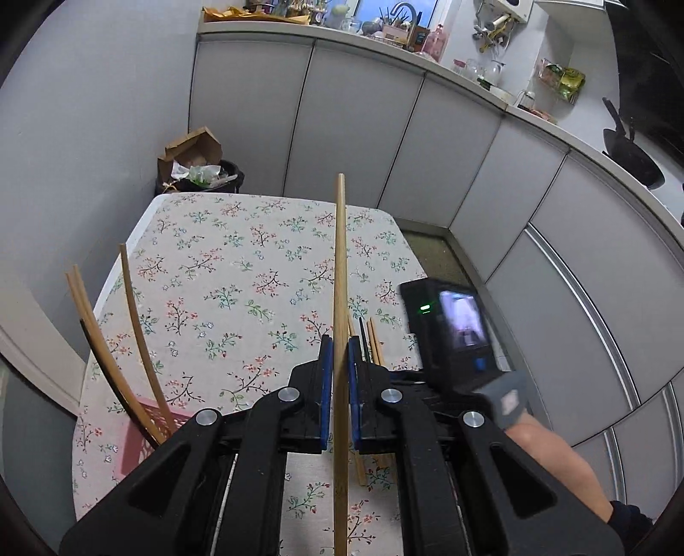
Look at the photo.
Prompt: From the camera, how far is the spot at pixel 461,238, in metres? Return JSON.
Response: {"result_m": 1.146}

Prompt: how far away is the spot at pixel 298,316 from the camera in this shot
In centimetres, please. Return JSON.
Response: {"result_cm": 37.6}

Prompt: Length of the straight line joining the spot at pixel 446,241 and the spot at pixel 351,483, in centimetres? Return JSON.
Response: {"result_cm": 125.3}

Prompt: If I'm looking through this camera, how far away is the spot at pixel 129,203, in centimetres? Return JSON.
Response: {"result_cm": 48.1}

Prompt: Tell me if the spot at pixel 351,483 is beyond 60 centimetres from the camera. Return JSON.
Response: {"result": false}

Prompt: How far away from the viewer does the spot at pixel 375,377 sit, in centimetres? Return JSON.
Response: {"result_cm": 8.8}

